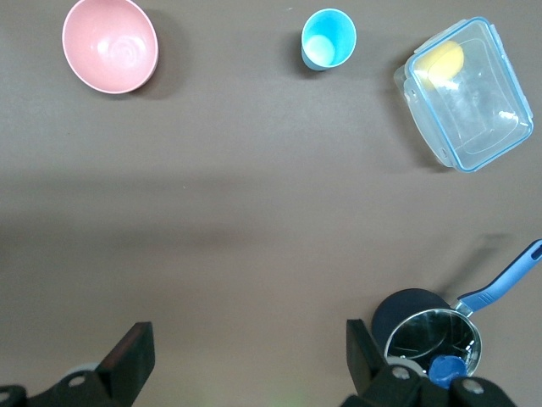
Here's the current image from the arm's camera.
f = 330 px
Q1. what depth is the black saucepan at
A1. 57.1 centimetres

